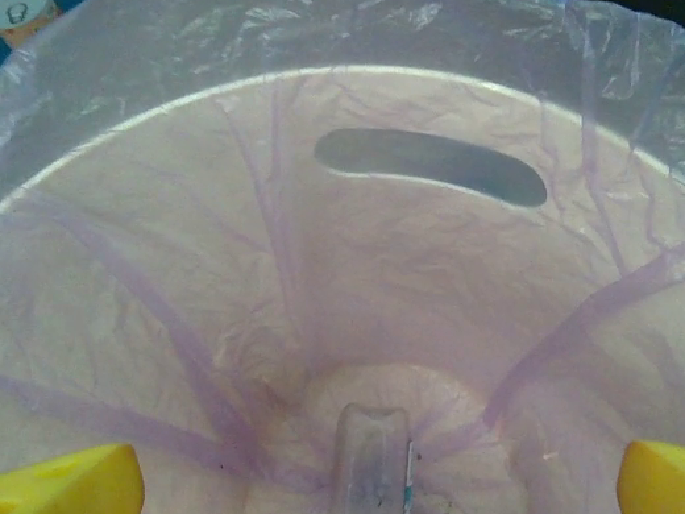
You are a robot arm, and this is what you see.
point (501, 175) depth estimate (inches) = 7
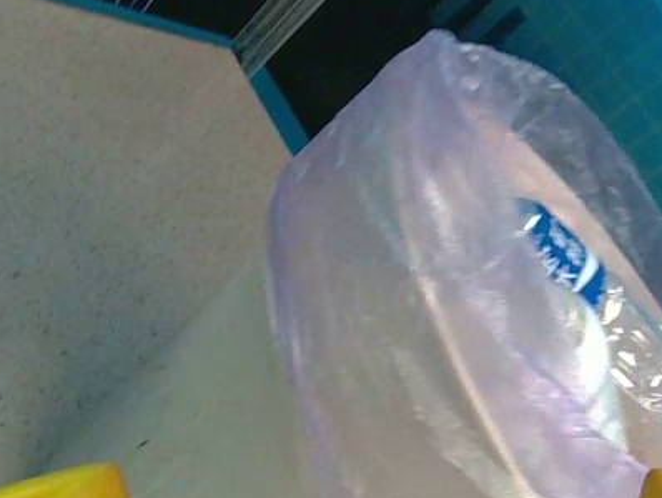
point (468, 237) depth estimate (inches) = 6
